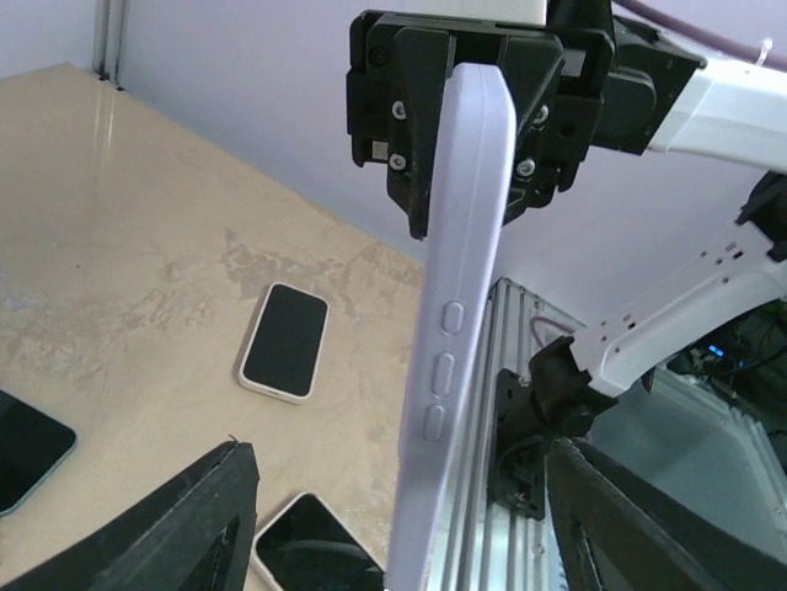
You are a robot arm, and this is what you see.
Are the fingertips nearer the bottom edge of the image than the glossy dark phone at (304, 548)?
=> no
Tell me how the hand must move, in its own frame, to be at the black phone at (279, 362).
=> left: 12.4 centimeters; down: 20.3 centimeters; forward: 34.6 centimeters
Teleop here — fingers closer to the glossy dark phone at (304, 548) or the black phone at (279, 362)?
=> the glossy dark phone
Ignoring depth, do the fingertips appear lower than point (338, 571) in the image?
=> no
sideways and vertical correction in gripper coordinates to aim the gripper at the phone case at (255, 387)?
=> left: 14.0 centimeters; down: 20.8 centimeters
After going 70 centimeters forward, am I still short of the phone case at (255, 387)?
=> no
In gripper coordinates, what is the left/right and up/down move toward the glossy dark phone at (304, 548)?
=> left: 7.6 centimeters; down: 27.4 centimeters
